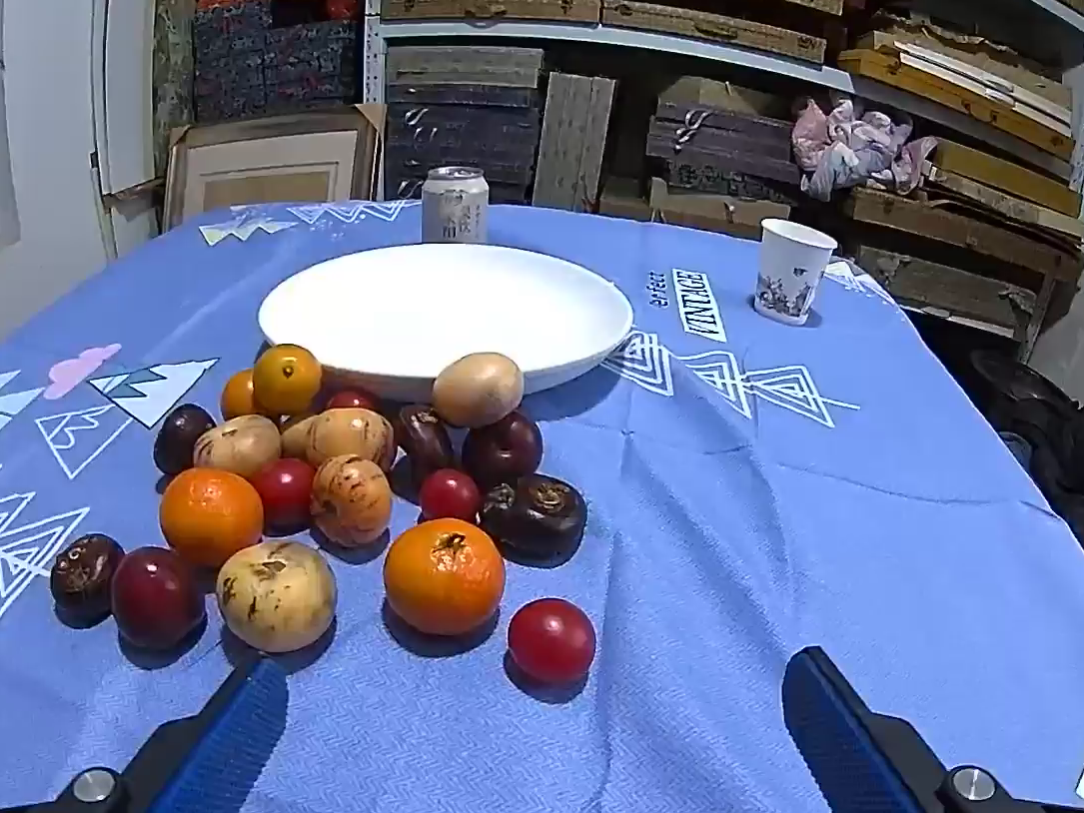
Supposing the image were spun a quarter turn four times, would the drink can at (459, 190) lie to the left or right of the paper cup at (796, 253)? left
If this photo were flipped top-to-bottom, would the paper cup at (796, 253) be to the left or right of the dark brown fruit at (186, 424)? right
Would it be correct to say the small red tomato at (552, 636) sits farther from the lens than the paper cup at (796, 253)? no
